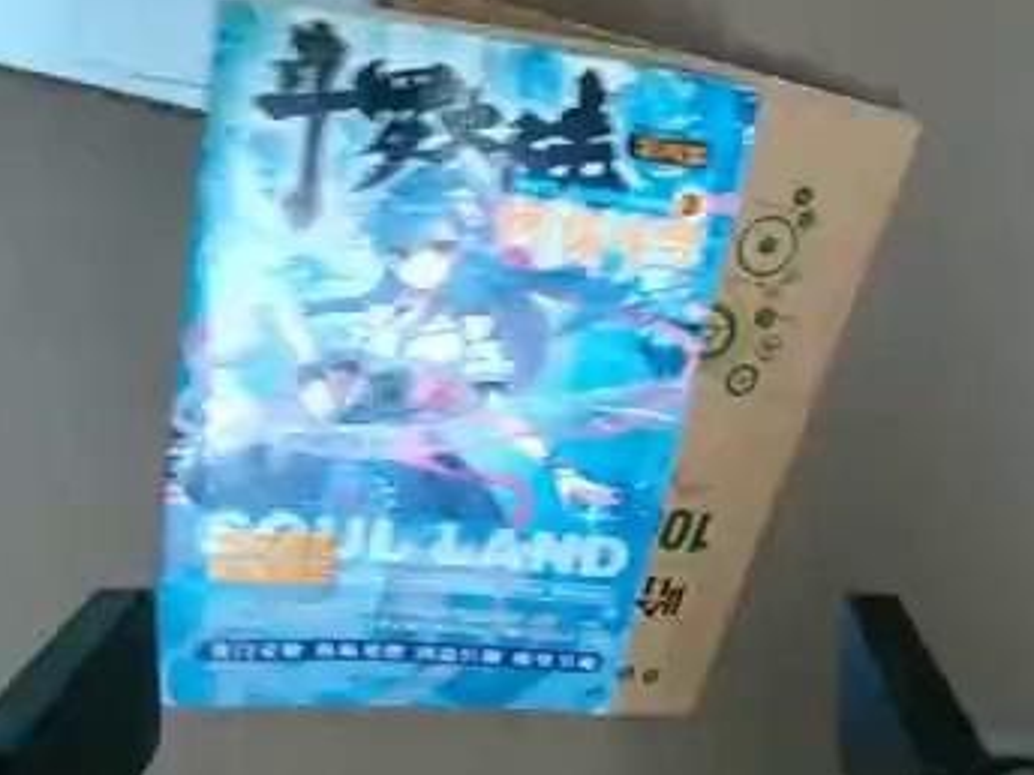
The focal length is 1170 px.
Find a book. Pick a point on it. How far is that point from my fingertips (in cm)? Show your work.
Where the fingertips would meet: at (505, 611), depth ~ 15.6 cm
Book: at (458, 367), depth ~ 32.8 cm
Ahead = object depth - fingertip depth = 32.8 - 15.6 = 17.2 cm
Right of the fingertips ~ -2.2 cm
Down from the fingertips ~ -1.3 cm
Straight-line distance = sqrt(ahead**2 + right**2 + down**2) = sqrt(17.2**2 + (-2.2)**2 + (-1.3)**2) = 17.4 cm
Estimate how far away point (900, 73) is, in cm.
38.0
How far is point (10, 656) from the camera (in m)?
0.357
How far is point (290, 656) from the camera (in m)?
0.349
